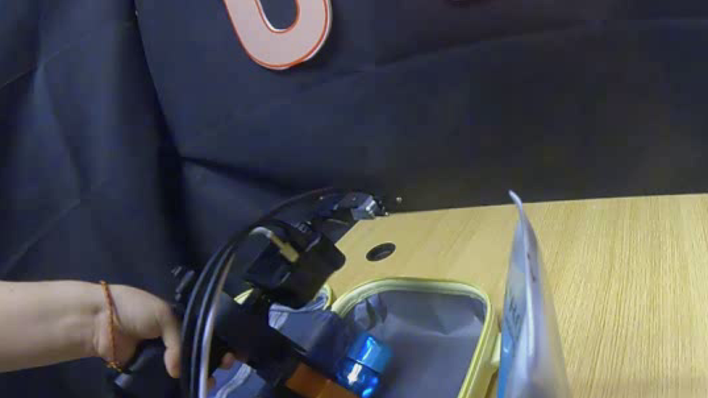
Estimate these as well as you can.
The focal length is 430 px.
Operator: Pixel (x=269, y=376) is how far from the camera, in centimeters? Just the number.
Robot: 32.1
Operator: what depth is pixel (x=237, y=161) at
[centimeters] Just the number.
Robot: 93.8
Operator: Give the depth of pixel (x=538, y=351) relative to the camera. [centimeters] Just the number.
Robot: 10.3
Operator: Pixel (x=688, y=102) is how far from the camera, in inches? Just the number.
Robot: 15.9
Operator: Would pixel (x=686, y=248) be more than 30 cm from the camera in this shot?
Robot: yes
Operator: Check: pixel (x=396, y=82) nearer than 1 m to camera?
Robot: yes
